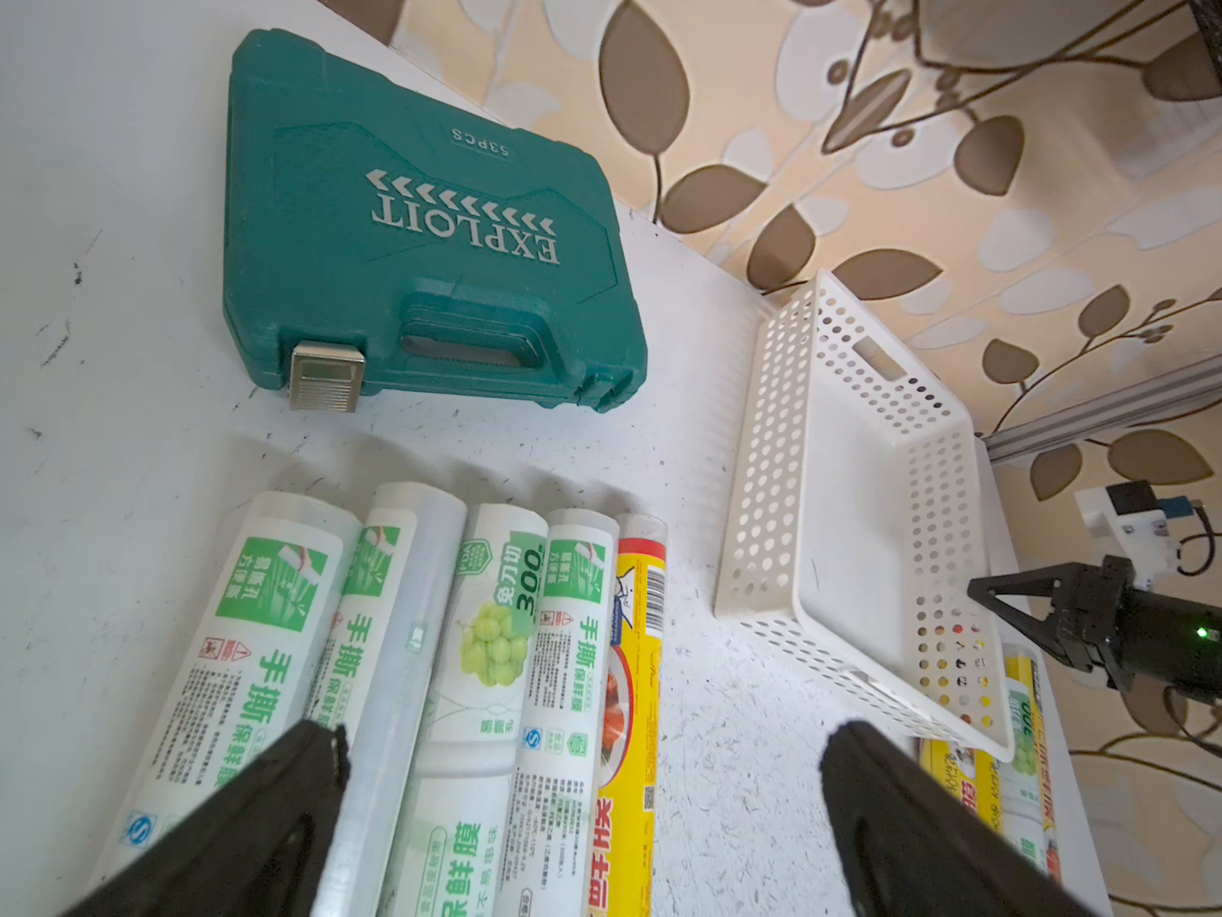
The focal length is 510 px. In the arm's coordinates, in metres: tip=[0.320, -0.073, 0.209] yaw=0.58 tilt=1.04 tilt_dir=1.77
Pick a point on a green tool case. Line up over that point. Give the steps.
Green tool case: at (421, 231)
Where the gripper would land: (388, 735)
Gap right in the image ≈ -0.024 m (measured in the arm's xy plane; from this camera angle, the point appears right of the landing spot)
Gap up in the image ≈ 0.238 m
Image right, in the arm's axes = (cos(yaw), sin(yaw)) = (cos(0.58), sin(0.58)) = (0.836, 0.548)
Image up, in the arm's axes = (-sin(yaw), cos(yaw)) = (-0.548, 0.836)
Move = gap right · image right + gap up · image up = -0.024 · (0.836, 0.548) + 0.238 · (-0.548, 0.836) = (-0.150, 0.186) m
New position = tip + move = (0.320, -0.073) + (-0.150, 0.186) = (0.170, 0.113) m
Length of the move = √((-0.150)² + 0.186²) = 0.239 m
Lined up to begin with (within 0.02 m)? 0.239 ≥ 0.02, so no
